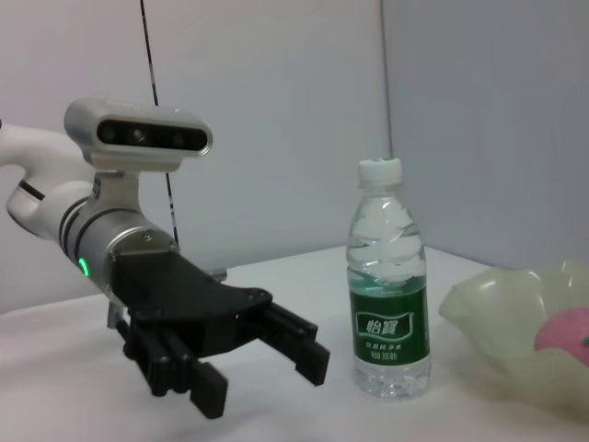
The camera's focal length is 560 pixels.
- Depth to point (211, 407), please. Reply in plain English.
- It's 0.272m away.
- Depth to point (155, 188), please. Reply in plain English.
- It's 0.818m away.
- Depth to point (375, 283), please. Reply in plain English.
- It's 0.405m away.
